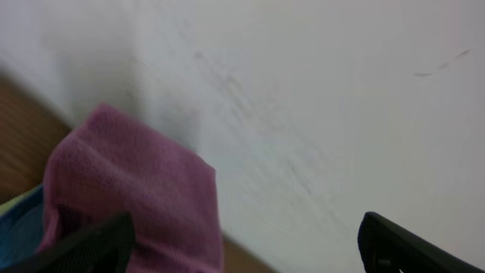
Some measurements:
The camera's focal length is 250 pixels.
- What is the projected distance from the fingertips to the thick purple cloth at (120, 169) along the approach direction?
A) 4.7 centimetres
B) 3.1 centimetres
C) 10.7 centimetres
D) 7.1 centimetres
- D
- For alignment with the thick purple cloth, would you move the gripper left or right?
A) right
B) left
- B
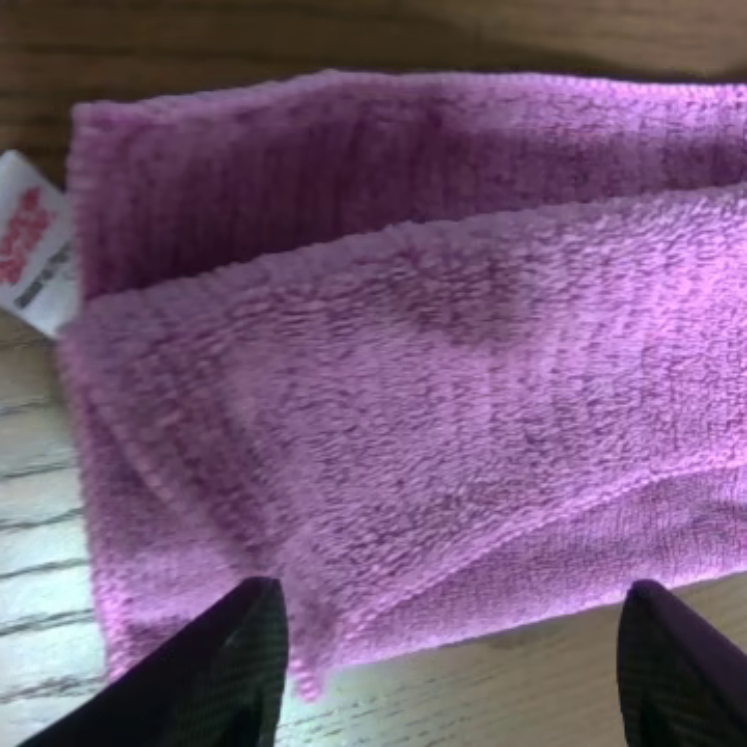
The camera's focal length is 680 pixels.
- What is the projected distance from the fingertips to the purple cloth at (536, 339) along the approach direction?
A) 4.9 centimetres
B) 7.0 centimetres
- A
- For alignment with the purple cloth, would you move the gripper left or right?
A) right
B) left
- A
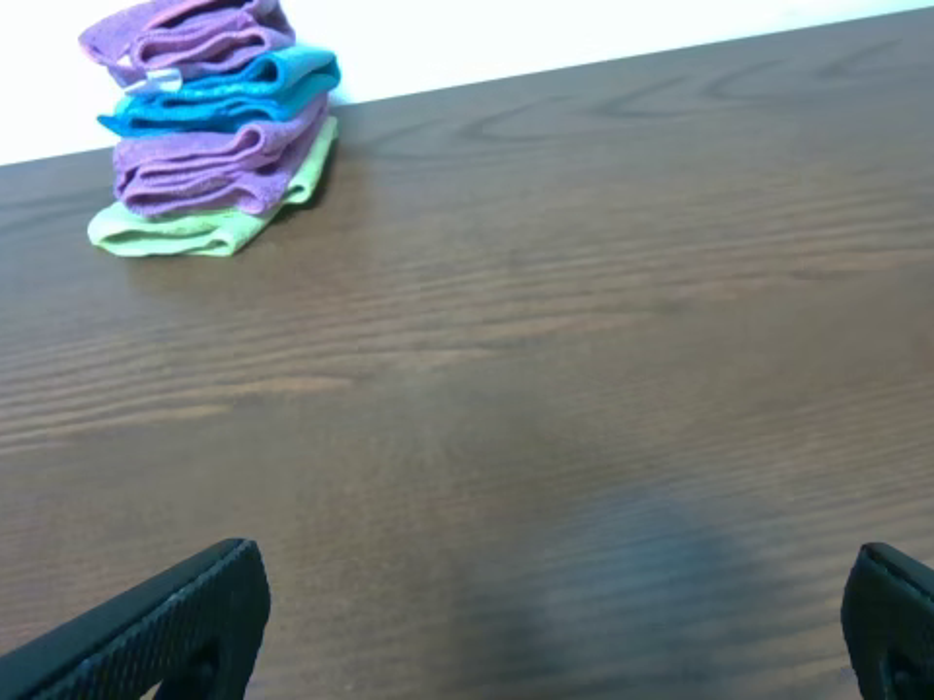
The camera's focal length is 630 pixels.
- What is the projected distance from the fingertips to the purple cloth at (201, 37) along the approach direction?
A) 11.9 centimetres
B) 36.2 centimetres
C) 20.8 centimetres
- B
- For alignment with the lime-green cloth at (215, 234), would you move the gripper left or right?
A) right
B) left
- B
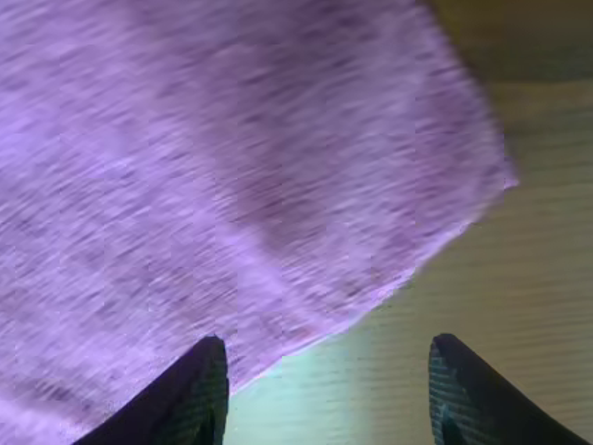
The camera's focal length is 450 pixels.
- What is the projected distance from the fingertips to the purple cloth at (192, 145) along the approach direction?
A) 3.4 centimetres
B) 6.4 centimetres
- A
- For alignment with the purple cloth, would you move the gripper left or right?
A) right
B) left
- B
